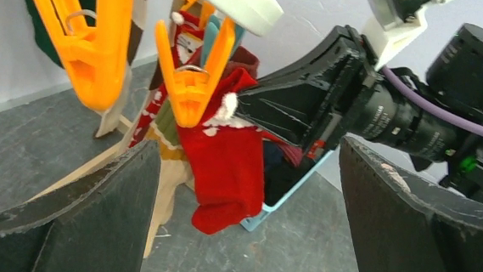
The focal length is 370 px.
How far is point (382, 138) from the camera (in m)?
0.312
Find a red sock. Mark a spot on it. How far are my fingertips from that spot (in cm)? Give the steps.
Where the fingertips would meet: at (248, 146), depth ~ 14.9 cm
Red sock: at (224, 155), depth ~ 34.9 cm
Ahead = object depth - fingertip depth = 34.9 - 14.9 = 20.0 cm
Right of the fingertips ~ -2.6 cm
Down from the fingertips ~ 3.3 cm
Total distance = sqrt(ahead**2 + right**2 + down**2) = sqrt(20.0**2 + (-2.6)**2 + 3.3**2) = 20.4 cm
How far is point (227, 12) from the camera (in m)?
0.134
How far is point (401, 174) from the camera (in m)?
0.104
